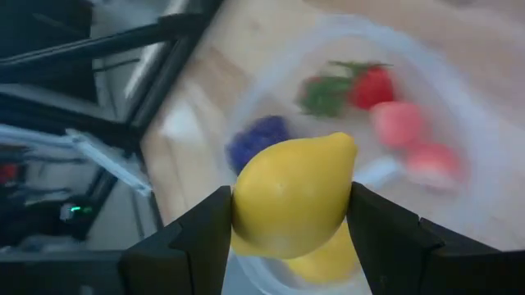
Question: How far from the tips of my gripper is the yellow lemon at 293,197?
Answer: about 19 millimeters

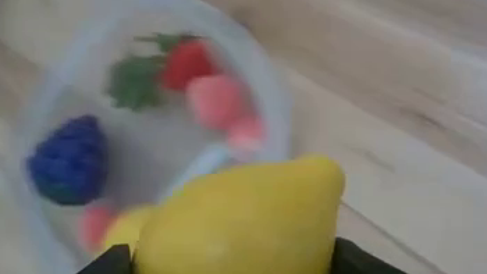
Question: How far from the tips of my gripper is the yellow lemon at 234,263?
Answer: about 22 millimeters

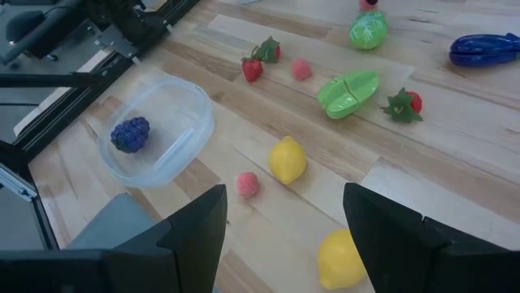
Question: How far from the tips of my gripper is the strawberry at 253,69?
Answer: about 331 millimeters

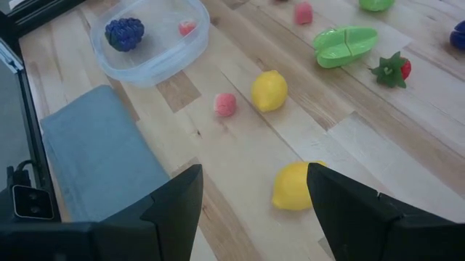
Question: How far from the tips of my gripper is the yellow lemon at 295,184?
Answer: about 120 millimeters

